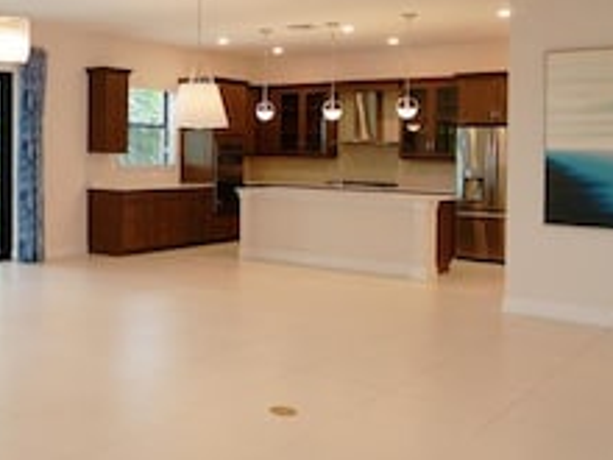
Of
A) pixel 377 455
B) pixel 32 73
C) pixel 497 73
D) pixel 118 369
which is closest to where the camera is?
pixel 377 455

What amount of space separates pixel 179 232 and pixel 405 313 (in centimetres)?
478

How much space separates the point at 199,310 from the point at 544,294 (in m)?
2.85

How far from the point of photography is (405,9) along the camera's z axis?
29.3 ft

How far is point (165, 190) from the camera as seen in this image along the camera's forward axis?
36.6ft

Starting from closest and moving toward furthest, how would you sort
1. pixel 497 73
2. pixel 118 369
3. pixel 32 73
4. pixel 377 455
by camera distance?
1. pixel 377 455
2. pixel 118 369
3. pixel 32 73
4. pixel 497 73

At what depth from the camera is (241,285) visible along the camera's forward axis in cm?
863

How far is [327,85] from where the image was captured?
12734mm

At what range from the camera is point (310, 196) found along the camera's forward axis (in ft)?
34.1

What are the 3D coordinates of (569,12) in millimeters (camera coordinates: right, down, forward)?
(2007, -1745, 7420)

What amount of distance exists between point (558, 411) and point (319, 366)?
136 centimetres

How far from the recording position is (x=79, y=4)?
27.3 feet

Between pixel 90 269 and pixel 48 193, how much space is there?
1.25 m

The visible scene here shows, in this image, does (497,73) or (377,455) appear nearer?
(377,455)

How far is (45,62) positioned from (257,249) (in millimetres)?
3470

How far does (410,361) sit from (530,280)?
229 cm

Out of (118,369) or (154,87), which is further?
(154,87)

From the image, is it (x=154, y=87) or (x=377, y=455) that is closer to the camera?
(x=377, y=455)

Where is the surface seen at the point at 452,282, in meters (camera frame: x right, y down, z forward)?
(1.43, 0.54, 9.48)

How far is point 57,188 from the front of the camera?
991 cm

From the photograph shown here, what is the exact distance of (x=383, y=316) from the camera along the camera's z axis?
734 centimetres

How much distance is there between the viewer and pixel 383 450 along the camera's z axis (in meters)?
4.05

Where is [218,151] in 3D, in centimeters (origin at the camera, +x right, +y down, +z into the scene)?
(-133, -116, 1254)
